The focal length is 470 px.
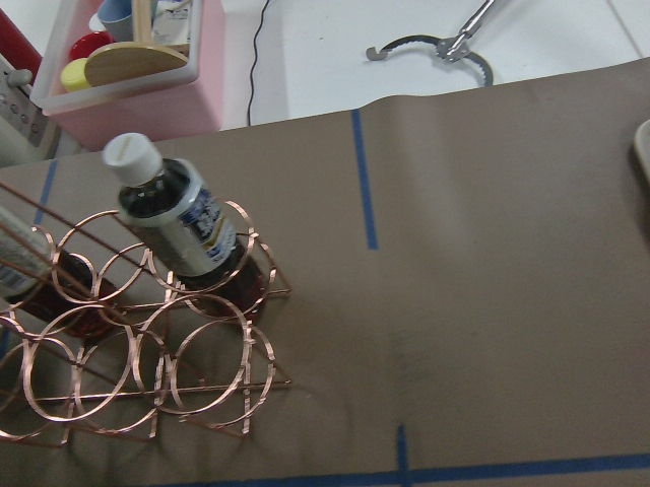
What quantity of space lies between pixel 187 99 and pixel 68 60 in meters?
0.233

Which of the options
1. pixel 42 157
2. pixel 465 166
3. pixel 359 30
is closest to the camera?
pixel 465 166

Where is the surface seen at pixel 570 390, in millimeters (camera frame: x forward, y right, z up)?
(375, 195, -115)

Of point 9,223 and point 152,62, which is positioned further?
point 152,62

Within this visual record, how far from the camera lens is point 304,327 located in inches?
17.46

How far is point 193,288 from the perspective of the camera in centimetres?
39.4

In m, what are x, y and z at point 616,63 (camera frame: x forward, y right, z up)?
(0.653, 0.405, 0.255)

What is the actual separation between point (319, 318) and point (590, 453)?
0.790 ft

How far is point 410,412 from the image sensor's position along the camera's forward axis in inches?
15.36

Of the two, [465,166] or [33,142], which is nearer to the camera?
[465,166]

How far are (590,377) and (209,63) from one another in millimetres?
638

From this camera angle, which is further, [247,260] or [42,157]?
[42,157]

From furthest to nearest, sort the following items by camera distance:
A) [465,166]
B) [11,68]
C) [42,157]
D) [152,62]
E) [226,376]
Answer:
[42,157], [11,68], [152,62], [465,166], [226,376]

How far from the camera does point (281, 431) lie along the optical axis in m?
0.403

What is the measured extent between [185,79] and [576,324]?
1.795ft

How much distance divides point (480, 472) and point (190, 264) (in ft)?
0.894

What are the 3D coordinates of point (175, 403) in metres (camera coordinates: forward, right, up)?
(0.432, -0.137, -0.144)

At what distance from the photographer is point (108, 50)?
596mm

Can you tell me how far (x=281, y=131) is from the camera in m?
0.567

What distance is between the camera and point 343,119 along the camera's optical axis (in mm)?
558

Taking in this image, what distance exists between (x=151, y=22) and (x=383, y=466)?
2.186ft

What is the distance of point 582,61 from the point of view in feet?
2.182

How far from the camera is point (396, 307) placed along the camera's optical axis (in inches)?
17.12
